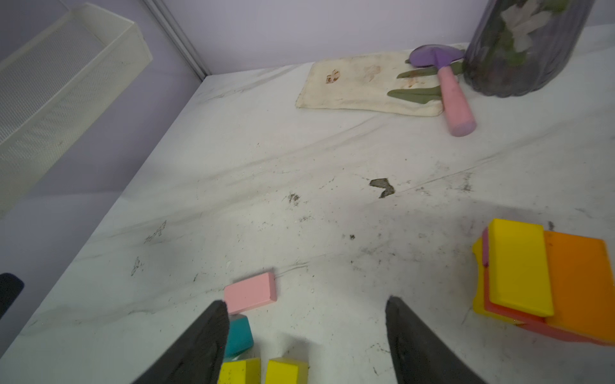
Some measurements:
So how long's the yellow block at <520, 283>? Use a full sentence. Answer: From one end to the other, the yellow block at <520, 283> is roughly 2.3 in.
